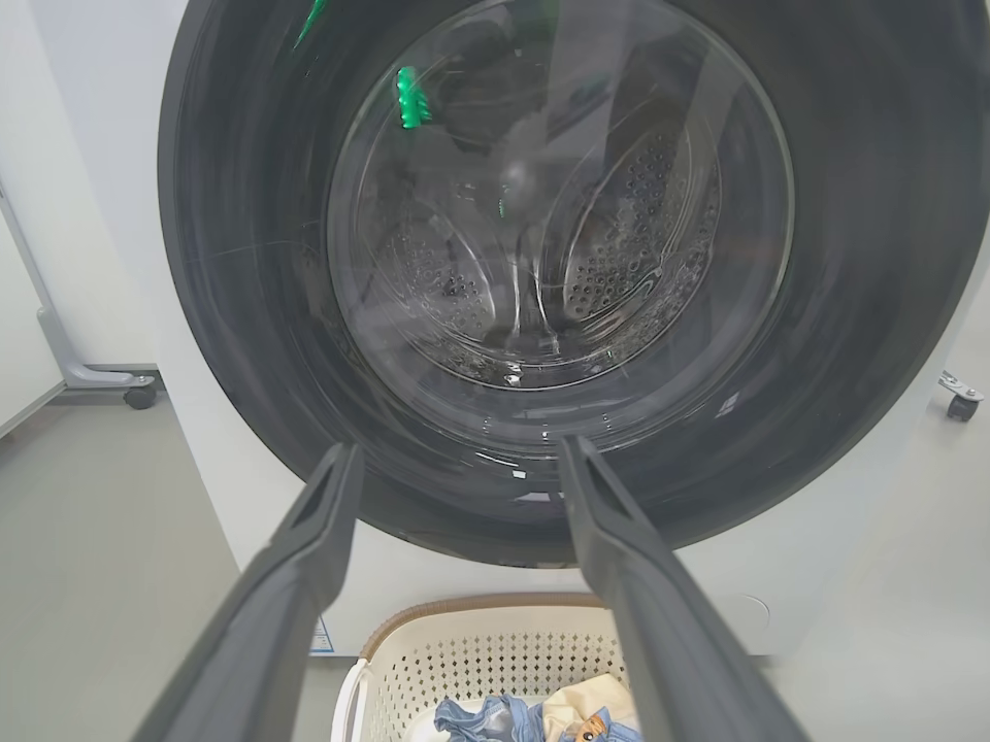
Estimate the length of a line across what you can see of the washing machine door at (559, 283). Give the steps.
True size ~ 45.8 cm
Edges: (174, 283), (964, 283)
Size in the image = 964 - 174 = 790 px
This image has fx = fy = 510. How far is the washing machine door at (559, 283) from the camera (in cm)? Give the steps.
Distance from the camera = focal length * true size / size in the image = 510 * 45.8 / 790 = 29.6 cm
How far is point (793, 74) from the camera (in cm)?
24.8
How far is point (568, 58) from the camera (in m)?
0.268
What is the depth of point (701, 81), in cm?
26.9
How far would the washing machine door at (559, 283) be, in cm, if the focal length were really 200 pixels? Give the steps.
Distance from the camera = focal length * true size / size in the image = 200 * 45.8 / 790 = 11.6 cm
